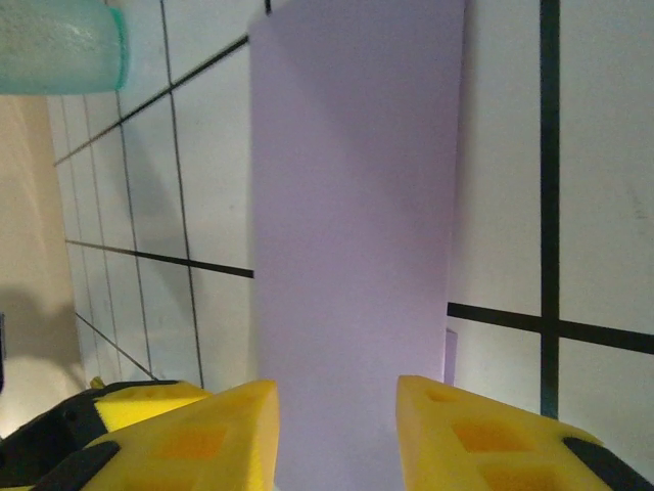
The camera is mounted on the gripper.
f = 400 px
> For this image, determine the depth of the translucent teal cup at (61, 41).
23.8 cm.
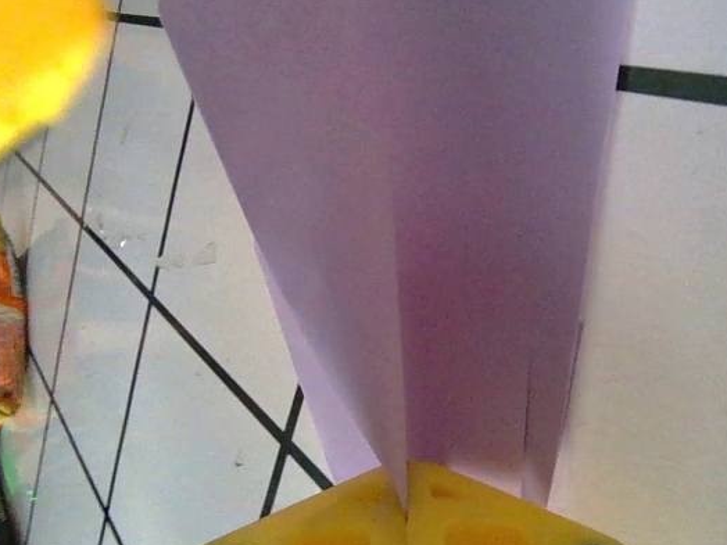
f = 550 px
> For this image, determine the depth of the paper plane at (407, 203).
11.4 cm.
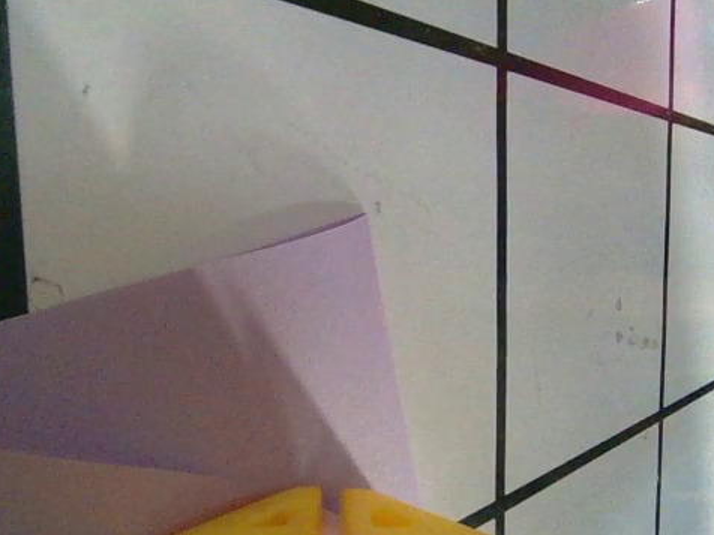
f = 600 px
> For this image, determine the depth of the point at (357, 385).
10.3 cm.
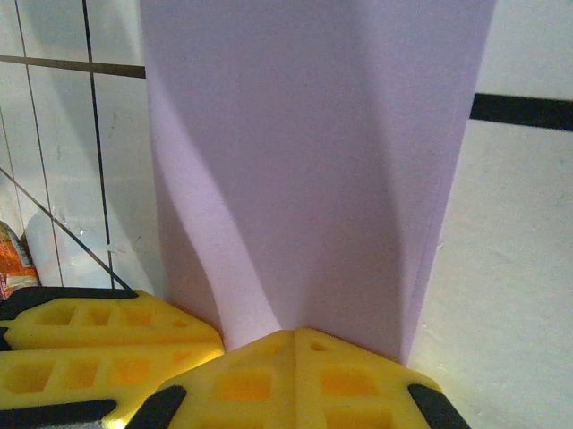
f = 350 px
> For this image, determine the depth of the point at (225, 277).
11.2 cm.
